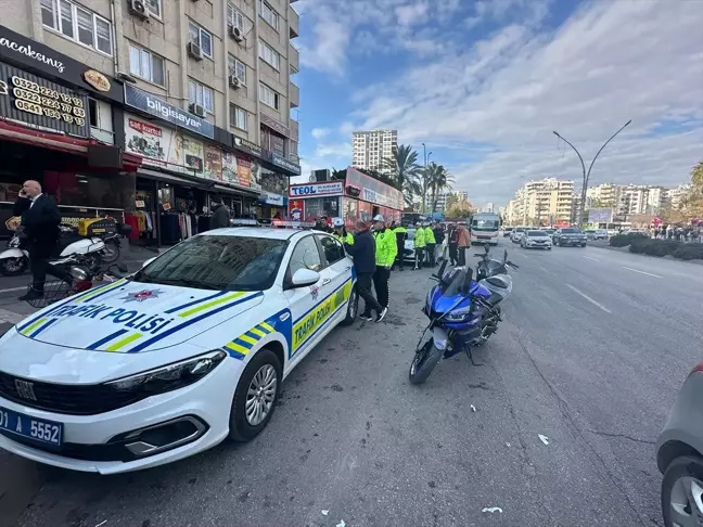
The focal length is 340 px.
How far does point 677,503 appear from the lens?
1.76m

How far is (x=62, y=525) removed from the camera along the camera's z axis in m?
1.93

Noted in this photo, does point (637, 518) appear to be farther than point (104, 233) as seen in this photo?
No

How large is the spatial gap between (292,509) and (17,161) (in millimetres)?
14130

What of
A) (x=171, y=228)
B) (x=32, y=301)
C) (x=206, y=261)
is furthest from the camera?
(x=171, y=228)

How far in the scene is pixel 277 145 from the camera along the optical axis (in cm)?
2583

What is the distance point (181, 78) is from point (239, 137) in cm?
459

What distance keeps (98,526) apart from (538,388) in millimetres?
3841

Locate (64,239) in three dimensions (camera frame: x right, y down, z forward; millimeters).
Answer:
(-7573, -644, 9055)

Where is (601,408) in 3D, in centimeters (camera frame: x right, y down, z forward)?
(240, 139, 329)

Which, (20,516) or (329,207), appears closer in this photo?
(20,516)

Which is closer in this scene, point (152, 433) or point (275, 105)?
point (152, 433)

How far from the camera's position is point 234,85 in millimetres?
19844

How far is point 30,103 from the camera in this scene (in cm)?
1012

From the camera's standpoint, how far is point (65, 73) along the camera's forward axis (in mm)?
10914

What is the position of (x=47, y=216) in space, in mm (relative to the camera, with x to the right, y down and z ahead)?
(-4497, -697, 5070)

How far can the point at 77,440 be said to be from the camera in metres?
1.93

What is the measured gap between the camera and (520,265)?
1452 centimetres

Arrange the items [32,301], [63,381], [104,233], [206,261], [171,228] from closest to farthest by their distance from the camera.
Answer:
1. [63,381]
2. [206,261]
3. [32,301]
4. [104,233]
5. [171,228]

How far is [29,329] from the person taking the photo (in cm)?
240

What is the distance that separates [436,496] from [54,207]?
6249mm

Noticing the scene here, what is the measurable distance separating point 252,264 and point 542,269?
42.1ft

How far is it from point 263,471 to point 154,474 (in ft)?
2.38
